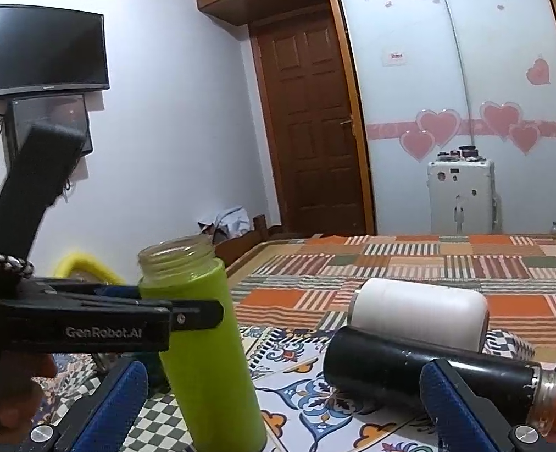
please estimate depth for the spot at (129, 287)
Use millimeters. 229
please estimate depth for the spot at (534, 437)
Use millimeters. 54
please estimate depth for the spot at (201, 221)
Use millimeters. 2250
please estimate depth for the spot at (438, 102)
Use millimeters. 1889
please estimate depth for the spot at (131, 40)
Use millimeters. 1654
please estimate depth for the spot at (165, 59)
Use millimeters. 1950
